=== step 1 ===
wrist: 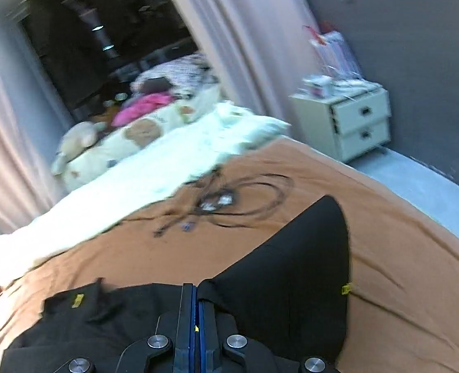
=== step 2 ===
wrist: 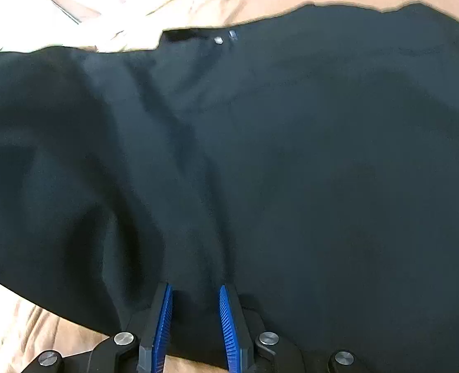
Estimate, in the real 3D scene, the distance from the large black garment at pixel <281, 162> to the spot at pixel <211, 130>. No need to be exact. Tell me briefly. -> Best guess: 6 centimetres.
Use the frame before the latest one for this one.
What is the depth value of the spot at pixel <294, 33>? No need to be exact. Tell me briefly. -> 139 centimetres or so.
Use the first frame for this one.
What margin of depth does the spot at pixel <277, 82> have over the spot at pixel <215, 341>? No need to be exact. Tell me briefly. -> About 135 centimetres.
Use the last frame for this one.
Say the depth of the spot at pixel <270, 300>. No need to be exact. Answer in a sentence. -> I'd estimate 13 centimetres.
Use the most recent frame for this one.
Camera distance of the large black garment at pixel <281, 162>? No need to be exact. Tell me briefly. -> About 16 centimetres.
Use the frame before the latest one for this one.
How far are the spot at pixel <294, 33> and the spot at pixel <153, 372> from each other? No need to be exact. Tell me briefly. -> 175 centimetres or so.
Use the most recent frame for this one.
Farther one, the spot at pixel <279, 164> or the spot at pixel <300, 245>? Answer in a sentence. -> The spot at pixel <279, 164> is further.
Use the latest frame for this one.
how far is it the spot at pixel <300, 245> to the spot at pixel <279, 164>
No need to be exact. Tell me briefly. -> ~5 centimetres
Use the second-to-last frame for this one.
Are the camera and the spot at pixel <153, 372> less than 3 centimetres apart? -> No.
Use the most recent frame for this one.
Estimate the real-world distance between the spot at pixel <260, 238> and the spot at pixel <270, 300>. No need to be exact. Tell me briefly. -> 4 centimetres or so.
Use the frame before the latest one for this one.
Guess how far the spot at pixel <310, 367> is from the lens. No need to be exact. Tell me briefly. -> Roughly 6 centimetres from the viewpoint.
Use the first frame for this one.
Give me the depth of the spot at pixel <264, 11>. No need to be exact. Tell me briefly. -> About 132 centimetres.
